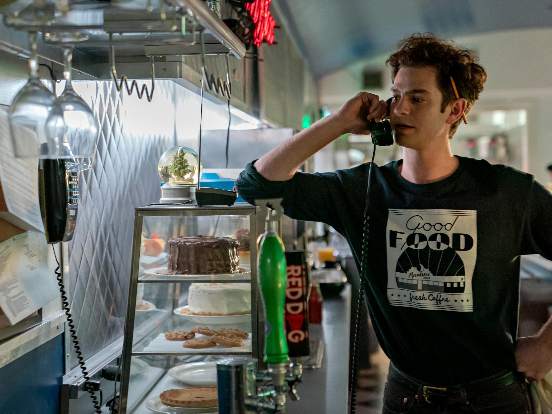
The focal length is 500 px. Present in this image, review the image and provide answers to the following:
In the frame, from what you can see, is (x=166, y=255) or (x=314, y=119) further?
(x=314, y=119)

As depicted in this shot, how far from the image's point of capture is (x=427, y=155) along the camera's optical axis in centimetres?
167

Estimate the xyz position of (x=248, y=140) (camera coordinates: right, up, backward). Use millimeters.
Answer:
(-145, 353, -2672)

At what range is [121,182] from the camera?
6.90 feet

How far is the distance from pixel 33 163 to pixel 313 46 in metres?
4.59

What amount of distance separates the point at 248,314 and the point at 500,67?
6.93 m

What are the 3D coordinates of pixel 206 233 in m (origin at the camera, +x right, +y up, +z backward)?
(-0.24, -0.09, -1.73)

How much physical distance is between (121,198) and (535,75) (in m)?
7.02

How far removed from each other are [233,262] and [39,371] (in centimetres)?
65

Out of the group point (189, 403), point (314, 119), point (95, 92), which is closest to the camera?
point (189, 403)

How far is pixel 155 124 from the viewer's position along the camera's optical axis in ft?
8.04

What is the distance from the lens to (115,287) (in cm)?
208

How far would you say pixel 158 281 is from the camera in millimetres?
1592

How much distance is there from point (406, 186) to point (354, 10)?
3449mm

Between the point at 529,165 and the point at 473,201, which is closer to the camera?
the point at 473,201

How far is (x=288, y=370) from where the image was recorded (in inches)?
36.0

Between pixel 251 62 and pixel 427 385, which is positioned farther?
pixel 251 62

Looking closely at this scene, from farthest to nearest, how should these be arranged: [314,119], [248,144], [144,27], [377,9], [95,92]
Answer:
[314,119] > [377,9] > [248,144] > [95,92] > [144,27]

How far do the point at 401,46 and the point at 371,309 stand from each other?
953 mm

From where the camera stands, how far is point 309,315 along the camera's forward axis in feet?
9.42

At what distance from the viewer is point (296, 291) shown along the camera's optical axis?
990 mm

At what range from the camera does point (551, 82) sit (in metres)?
7.23

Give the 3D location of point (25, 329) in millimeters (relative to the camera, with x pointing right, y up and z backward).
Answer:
(-674, -331, -1359)
